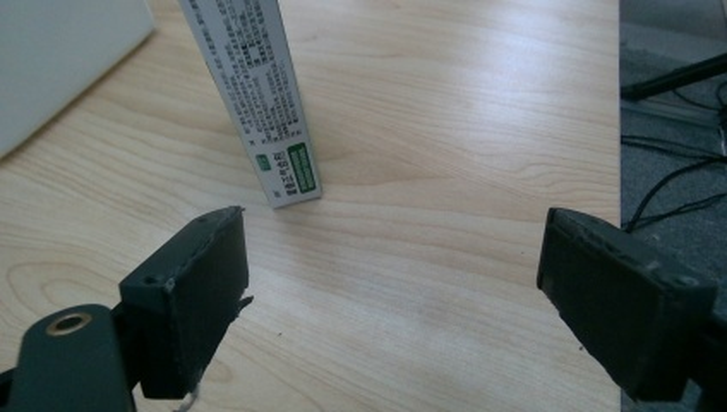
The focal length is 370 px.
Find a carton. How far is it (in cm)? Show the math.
Pixel: (258, 95)
Endpoints: (226, 108), (295, 78)
Size in pixels = √((295 − 226)² + (108 − 78)²) = 75 px
Real size ≈ 2.8 cm
Depth = focal length × real size / size in pixels = 370 × 2.8 / 75 = 13.8 cm
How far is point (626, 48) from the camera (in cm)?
134.0
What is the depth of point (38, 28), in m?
0.206
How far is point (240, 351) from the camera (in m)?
0.156
